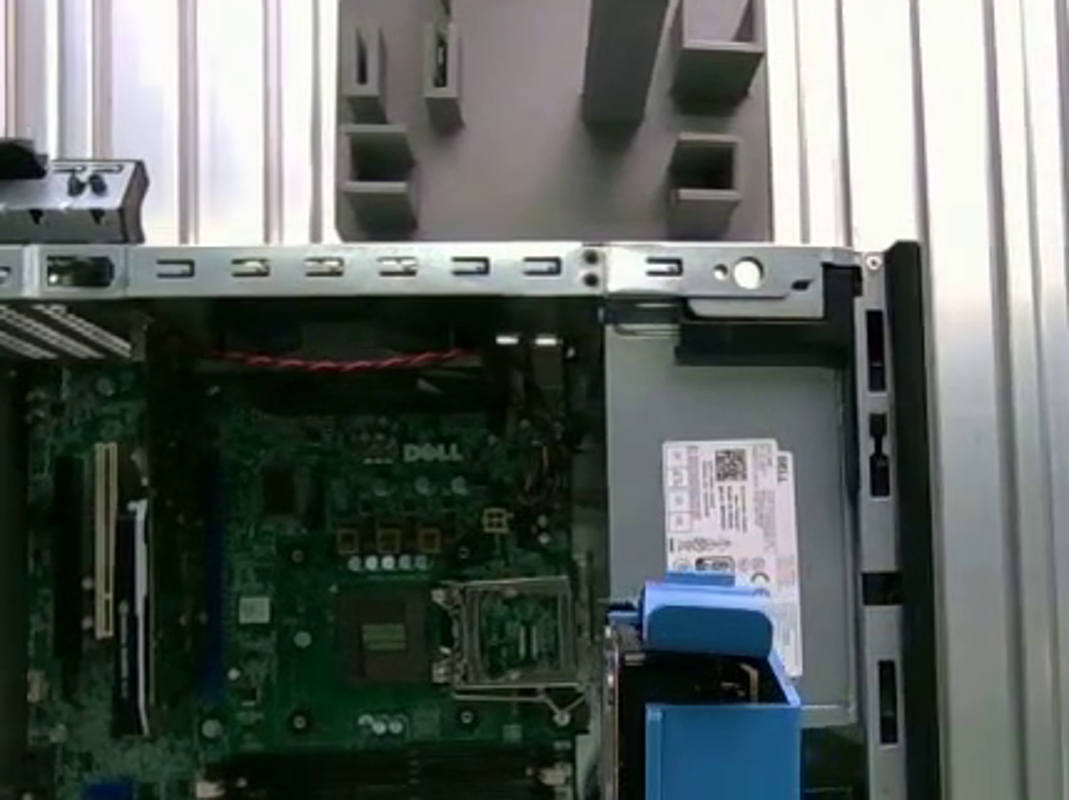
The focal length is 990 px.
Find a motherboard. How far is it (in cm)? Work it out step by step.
Position in the image: (307, 626)
Edge pixels: (31, 631), (586, 648)
Apparent size = sqrt((586 - 31)**2 + (648 - 631)**2) = 555 px
Physical size ~ 24.7 cm
Depth = focal length * physical size / apparent size = 990 * 24.7 / 555 = 44.1 cm
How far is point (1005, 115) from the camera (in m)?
0.498
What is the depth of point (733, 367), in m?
0.321
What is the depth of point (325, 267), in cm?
29.6
